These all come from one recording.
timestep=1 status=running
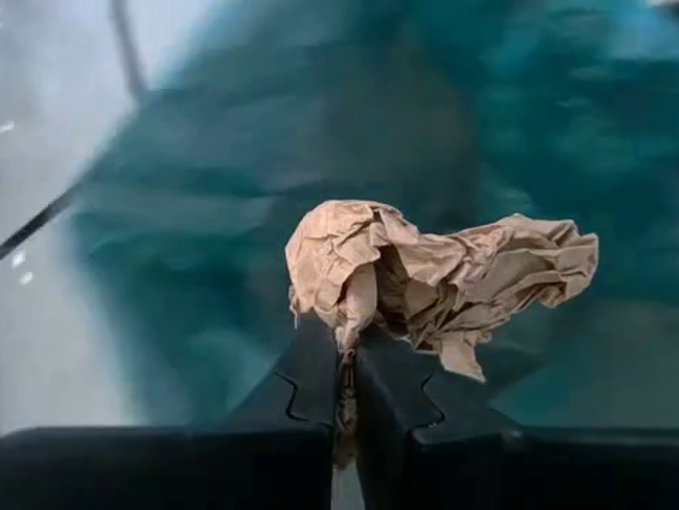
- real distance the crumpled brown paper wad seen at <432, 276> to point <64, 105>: 230.2 cm
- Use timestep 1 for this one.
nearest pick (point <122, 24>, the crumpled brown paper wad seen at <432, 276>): the crumpled brown paper wad seen at <432, 276>
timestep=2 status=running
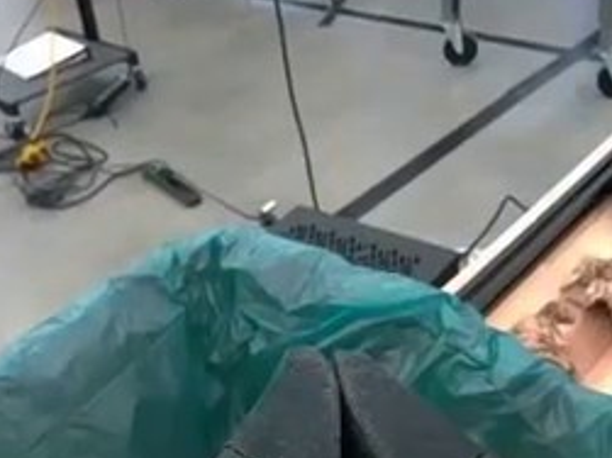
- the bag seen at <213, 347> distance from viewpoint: 24.4 cm
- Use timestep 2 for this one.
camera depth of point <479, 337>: 18.9 cm
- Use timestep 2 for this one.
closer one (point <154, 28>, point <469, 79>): point <469, 79>
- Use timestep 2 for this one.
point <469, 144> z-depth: 235.8 cm
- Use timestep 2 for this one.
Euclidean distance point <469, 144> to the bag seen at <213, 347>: 219.3 cm
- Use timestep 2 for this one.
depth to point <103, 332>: 22.2 cm
